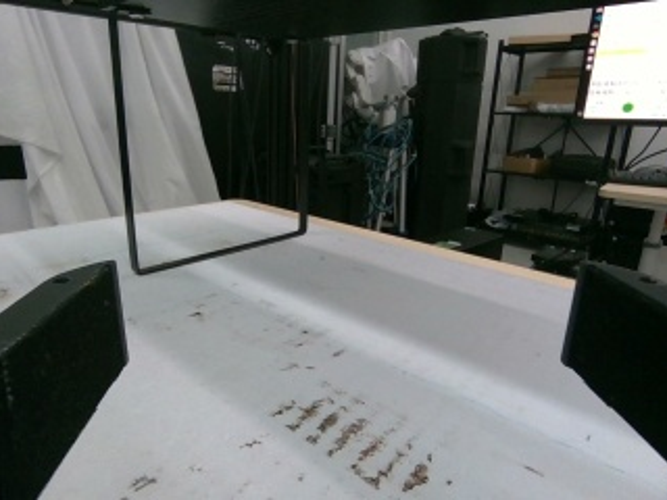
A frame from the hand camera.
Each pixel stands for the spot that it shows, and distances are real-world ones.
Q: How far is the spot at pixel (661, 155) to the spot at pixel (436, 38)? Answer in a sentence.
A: A straight line from the spot at pixel (661, 155) to the spot at pixel (436, 38) would be 1.41 metres long.
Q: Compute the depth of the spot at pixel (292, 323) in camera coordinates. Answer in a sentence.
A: The z-distance from the camera to the spot at pixel (292, 323) is 0.30 metres.
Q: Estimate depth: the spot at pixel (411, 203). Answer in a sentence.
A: The spot at pixel (411, 203) lies at roughly 2.58 metres from the camera.
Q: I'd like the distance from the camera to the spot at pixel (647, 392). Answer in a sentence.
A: The photo places the spot at pixel (647, 392) at a depth of 0.08 metres.
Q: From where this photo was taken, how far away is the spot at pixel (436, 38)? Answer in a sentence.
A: In this image, the depth of the spot at pixel (436, 38) is roughly 2.31 metres.
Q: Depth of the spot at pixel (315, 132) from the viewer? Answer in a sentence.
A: From the lens, the spot at pixel (315, 132) is about 2.52 metres away.
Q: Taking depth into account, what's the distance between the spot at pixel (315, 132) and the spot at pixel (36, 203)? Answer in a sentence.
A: Going straight from the spot at pixel (315, 132) to the spot at pixel (36, 203) covers 1.45 metres.
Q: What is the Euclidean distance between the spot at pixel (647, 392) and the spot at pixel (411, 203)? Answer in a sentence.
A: Between the spot at pixel (647, 392) and the spot at pixel (411, 203), the distance is 2.55 metres.
